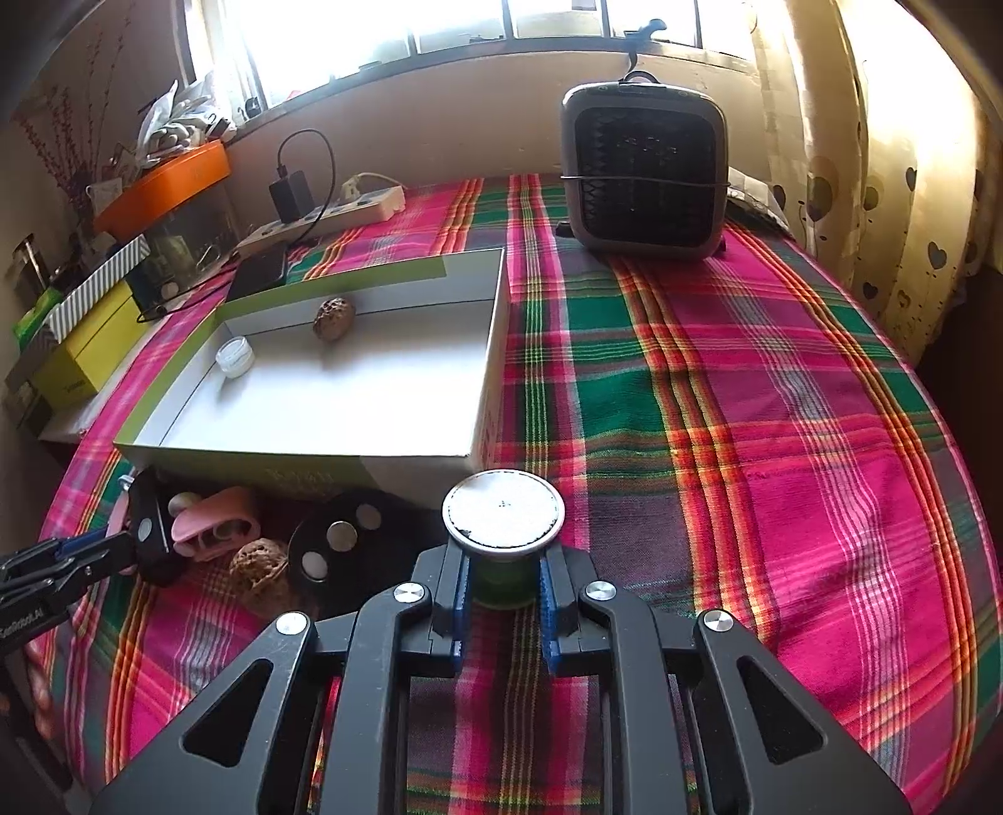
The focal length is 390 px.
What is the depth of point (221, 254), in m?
0.500
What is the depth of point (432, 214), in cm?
38.5
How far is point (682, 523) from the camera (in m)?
0.126
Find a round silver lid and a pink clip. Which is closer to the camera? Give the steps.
Round silver lid: at (499, 513), depth ≈ 10.4 cm
Pink clip: at (214, 527), depth ≈ 12.6 cm
Comparison: 10.4 < 12.6
Closer to the camera: round silver lid
